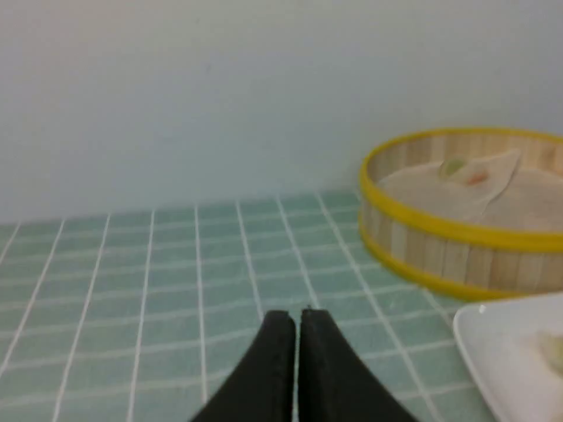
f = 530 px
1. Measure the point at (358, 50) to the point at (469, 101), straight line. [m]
Roughly 0.153 meters in a straight line.
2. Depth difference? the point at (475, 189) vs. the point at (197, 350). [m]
Depth difference is 0.171 meters.
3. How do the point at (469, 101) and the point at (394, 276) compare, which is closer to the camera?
The point at (394, 276), I think.
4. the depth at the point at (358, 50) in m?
0.557 meters.
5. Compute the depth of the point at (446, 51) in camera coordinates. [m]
0.577 meters or so.
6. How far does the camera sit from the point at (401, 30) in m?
It's 0.556 meters away.
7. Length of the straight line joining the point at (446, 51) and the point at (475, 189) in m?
Looks like 0.154 meters.
